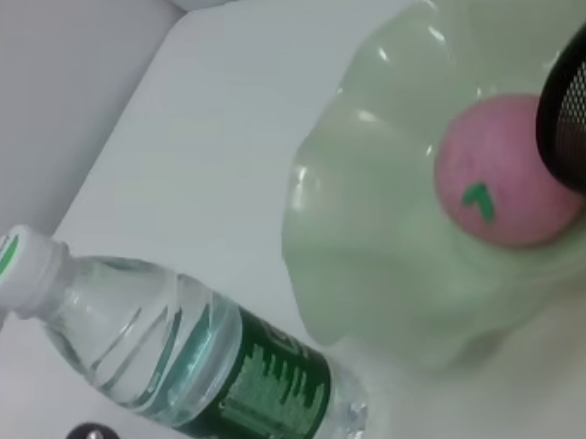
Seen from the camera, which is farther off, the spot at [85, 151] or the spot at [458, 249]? spot at [85, 151]
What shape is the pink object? Round, like a ball
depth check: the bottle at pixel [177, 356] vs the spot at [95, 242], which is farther spot at [95, 242]
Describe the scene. A clear plastic bottle with a green label and a white cap lies on a white surface. Beside it is a pale green dish with a wavy edge, holding a round pink object with a small green mark. Part of a black mesh object shows at the right edge, and a small dark object is at the bottom left.
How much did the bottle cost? Can't tell from the photo
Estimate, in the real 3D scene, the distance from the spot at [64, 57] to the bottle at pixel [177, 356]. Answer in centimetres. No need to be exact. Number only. 53
